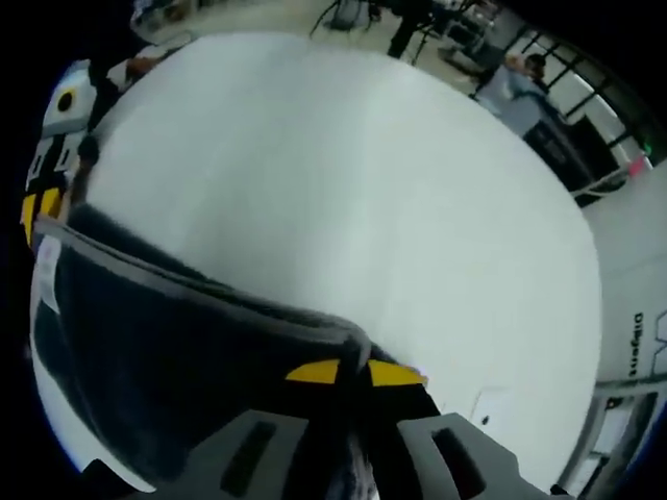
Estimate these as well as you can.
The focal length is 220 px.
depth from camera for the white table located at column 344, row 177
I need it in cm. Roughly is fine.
Around 16 cm.
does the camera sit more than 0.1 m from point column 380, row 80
yes
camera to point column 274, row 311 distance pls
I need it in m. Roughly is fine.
0.12 m or so.
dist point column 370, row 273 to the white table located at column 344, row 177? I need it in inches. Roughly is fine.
I get 3 in.
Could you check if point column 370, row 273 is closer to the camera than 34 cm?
yes
